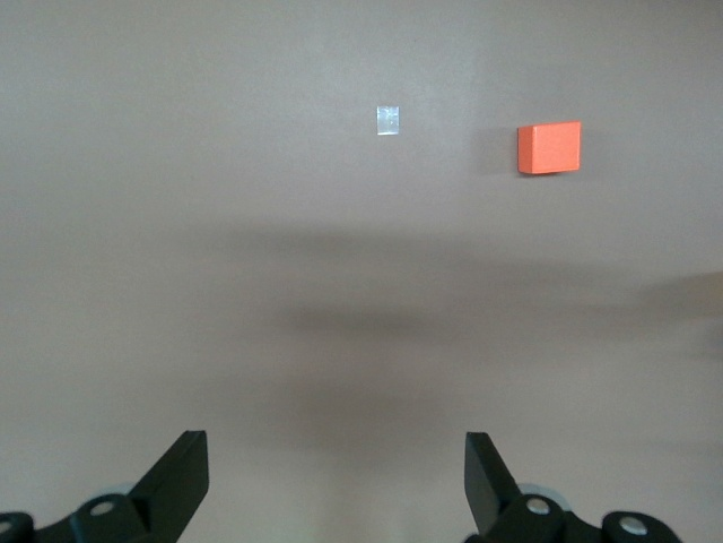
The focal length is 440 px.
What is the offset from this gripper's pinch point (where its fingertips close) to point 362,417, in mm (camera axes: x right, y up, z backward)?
(6, -129, -426)

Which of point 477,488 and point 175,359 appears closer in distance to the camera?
point 477,488

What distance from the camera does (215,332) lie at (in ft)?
1.84

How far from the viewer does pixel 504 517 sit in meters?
0.10

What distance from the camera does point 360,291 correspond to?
546 millimetres

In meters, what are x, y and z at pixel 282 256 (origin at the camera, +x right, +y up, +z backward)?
(-0.100, 0.025, -0.536)

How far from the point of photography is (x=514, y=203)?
51.6cm

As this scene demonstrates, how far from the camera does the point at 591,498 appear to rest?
618mm

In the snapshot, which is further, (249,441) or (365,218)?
(249,441)

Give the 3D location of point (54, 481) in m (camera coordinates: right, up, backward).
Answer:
(-0.446, -0.294, -0.624)

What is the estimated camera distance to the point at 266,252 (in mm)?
535

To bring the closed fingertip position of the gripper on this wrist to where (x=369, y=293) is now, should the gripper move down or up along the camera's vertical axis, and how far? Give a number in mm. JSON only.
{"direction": "up", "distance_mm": 41}

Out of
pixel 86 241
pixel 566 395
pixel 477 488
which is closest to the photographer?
pixel 477 488

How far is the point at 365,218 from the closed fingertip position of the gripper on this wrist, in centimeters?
38.2

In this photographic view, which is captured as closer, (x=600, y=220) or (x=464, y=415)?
(x=600, y=220)

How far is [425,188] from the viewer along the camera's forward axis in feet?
1.68

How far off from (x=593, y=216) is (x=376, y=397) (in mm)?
352

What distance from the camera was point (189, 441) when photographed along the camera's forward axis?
139 millimetres

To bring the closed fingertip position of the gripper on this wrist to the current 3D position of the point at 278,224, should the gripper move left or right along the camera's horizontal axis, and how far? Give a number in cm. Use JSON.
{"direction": "left", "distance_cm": 9.4}

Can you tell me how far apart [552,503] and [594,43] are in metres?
0.52

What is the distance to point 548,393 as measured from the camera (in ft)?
1.90

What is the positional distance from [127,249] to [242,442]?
29.8cm

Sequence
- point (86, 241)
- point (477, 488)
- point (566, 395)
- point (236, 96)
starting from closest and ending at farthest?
point (477, 488) < point (236, 96) < point (86, 241) < point (566, 395)

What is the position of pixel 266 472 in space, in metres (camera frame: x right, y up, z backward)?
(-0.140, -0.276, -0.615)

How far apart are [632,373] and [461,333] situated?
0.768 feet

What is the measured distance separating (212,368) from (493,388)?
0.37 meters

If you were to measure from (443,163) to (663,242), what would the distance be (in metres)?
0.29
